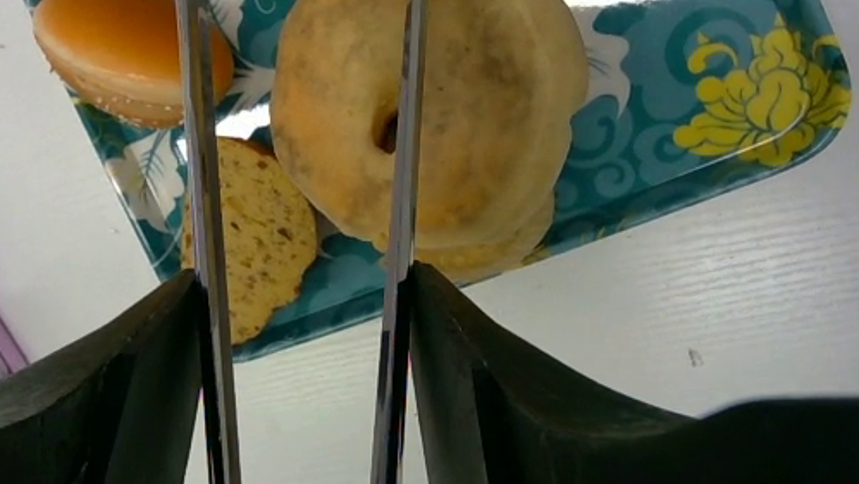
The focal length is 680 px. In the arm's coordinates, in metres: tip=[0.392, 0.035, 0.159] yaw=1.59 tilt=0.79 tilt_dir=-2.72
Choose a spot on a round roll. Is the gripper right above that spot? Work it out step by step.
Round roll: pixel (441, 90)
Going straight down, the gripper lands at: (397, 219)
Error right in the picture ≈ 0.014 m
Error up in the picture ≈ 0.040 m
Picture right, in the arm's axes = (cos(yaw), sin(yaw)) = (cos(1.59), sin(1.59)) = (-0.019, 1.000)
Picture up, in the arm's axes = (-sin(yaw), cos(yaw)) = (-1.000, -0.019)
Move = error right × picture right + error up × picture up = 0.014 × (-0.019, 1.000) + 0.040 × (-1.000, -0.019) = (-0.040, 0.013) m
New position = tip + move = (0.392, 0.035) + (-0.040, 0.013) = (0.352, 0.048) m
Distance to move = √((-0.040)² + 0.013²) = 0.042 m
Lined up (within 0.02 m)? 0.042 ≥ 0.02, so no
